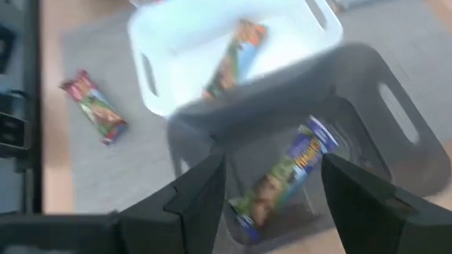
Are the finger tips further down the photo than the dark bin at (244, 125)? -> Yes.
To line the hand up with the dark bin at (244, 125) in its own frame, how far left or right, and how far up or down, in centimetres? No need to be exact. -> Left by 2 cm and down by 4 cm.
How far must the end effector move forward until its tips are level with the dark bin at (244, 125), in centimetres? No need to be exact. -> 17 cm.
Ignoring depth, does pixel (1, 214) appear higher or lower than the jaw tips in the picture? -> Lower.
